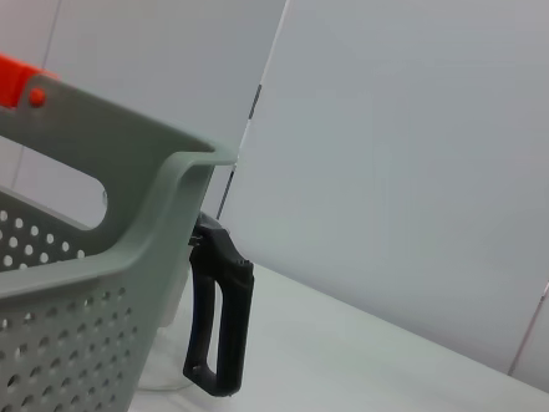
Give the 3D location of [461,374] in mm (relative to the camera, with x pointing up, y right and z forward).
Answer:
(-167, 186, 752)

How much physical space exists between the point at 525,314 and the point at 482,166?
16.5 centimetres

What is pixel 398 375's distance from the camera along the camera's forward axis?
2.258 ft

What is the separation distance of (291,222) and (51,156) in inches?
21.30

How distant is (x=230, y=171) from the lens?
0.909 m

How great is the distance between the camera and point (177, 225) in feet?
0.926

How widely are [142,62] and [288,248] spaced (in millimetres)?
276

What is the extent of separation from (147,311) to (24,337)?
77 mm

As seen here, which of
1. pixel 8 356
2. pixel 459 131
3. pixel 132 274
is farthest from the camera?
pixel 459 131

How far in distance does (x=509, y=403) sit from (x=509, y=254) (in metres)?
0.169

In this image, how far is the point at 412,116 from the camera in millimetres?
835

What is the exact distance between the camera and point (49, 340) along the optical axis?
0.767ft

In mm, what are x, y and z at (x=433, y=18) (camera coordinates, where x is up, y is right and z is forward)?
(199, 168, 820)

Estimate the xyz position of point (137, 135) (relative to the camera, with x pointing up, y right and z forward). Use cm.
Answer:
(3.2, -6.2, 34.5)

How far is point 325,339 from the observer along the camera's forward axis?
71.7cm

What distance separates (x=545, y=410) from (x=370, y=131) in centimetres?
34.2

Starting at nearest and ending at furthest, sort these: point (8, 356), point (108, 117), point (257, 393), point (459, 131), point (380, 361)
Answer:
point (8, 356), point (108, 117), point (257, 393), point (380, 361), point (459, 131)

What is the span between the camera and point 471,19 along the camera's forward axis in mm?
808

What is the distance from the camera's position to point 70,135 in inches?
14.21

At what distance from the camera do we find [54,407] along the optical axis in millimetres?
252

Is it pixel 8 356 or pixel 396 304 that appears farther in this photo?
pixel 396 304

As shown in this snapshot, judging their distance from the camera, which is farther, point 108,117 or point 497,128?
point 497,128

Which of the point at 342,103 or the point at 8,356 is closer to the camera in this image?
the point at 8,356
